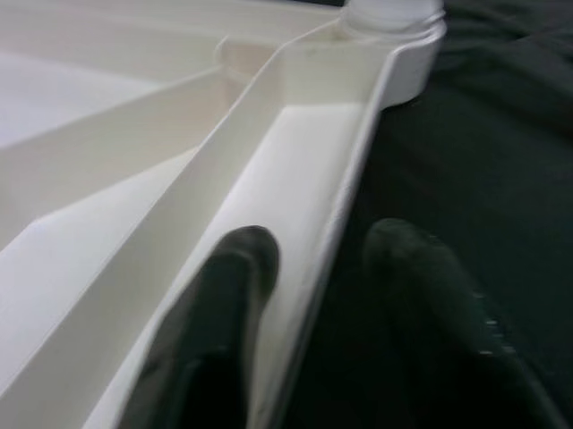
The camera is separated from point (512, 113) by 19.1 cm.
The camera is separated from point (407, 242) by 8.0 cm.
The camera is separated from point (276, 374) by 7.7 cm.
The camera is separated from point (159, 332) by 6.3 cm.
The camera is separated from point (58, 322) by 9.2 cm.
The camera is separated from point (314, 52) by 18.4 cm.
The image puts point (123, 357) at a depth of 10.2 cm.
